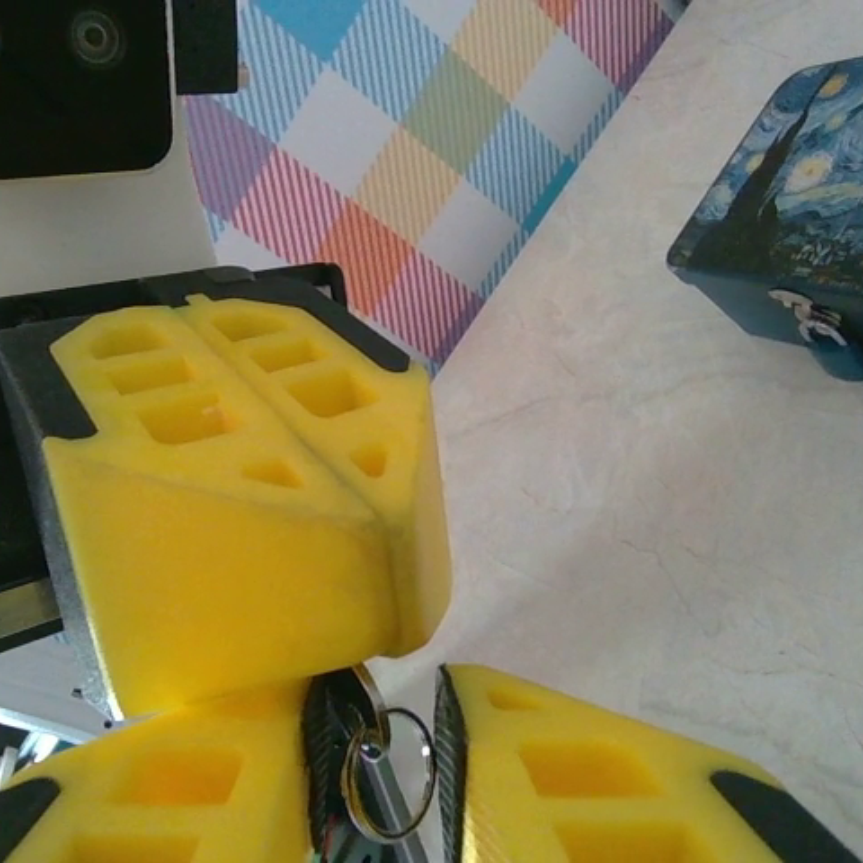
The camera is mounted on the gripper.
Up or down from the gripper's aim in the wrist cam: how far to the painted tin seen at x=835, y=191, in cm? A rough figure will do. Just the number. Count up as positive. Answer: +3
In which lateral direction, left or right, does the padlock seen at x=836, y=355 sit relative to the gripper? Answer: right
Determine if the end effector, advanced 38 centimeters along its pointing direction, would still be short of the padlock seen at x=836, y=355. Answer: No.
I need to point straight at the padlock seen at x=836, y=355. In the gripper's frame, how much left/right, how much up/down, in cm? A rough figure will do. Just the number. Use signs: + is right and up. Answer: +23, -5
